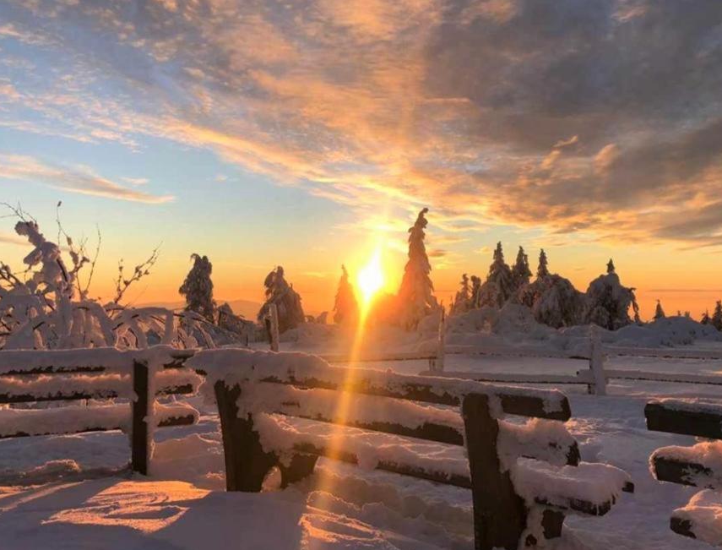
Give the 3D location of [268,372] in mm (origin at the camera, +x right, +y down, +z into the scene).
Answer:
(-817, 864, 5266)

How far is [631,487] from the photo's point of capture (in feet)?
13.4

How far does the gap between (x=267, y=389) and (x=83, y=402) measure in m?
7.78

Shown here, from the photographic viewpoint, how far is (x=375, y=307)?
4616cm

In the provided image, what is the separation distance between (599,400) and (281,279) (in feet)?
110

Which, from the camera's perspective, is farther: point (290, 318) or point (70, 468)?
point (290, 318)

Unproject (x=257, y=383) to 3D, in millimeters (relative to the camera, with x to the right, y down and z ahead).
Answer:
(-960, 1010, 5528)

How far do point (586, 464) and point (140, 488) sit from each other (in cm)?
379

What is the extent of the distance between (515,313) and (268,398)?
3113 centimetres

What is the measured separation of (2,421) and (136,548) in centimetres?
325

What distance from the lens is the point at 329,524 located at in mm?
4454

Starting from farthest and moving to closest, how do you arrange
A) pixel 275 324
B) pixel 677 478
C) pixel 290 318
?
pixel 290 318, pixel 275 324, pixel 677 478

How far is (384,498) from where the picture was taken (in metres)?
5.59

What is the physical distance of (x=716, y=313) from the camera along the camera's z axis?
2220 inches

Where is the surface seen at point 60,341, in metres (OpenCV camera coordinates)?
(-5.25, 1.17, 10.36)

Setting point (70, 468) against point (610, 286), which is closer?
point (70, 468)

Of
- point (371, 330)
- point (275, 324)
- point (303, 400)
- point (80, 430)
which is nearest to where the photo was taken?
point (303, 400)

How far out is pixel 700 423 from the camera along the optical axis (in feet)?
11.2

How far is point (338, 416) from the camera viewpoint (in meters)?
5.06

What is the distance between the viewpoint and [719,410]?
3.41 metres

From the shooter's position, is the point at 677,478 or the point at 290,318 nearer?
the point at 677,478

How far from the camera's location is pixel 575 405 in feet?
40.4

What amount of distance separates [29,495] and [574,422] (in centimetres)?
827
